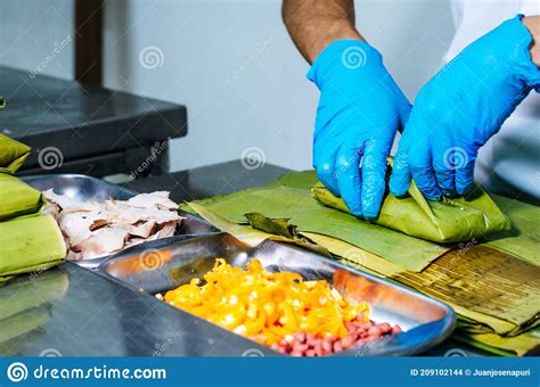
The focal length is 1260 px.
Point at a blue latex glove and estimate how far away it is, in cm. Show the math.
Pixel: (356, 122)
Endpoints: (353, 40), (358, 213)
Size in pixels = √((358 − 353)² + (213 − 40)²) = 173 px
Real size ≈ 18.0 cm
Distance from the camera = focal length × real size ÷ size in pixels = 1260 × 18.0 ÷ 173 = 131.1 cm
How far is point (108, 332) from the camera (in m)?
1.026
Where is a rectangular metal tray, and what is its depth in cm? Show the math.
Pixel: (297, 261)
Endpoints: (106, 261), (455, 319)
Size in pixels = √((455 − 106)² + (319 − 261)²) = 354 px
Real size ≈ 32.3 cm
Distance from the camera = focal length × real size ÷ size in pixels = 1260 × 32.3 ÷ 354 = 115.0 cm
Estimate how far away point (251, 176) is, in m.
1.512
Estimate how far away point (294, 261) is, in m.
1.175
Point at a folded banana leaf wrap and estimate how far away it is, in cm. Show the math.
Pixel: (434, 214)
Endpoints: (313, 196), (509, 223)
Size in pixels = √((509 − 313)² + (223 − 196)²) = 198 px
Real size ≈ 19.2 cm
Distance from the camera = focal length × real size ÷ size in pixels = 1260 × 19.2 ÷ 198 = 122.2 cm
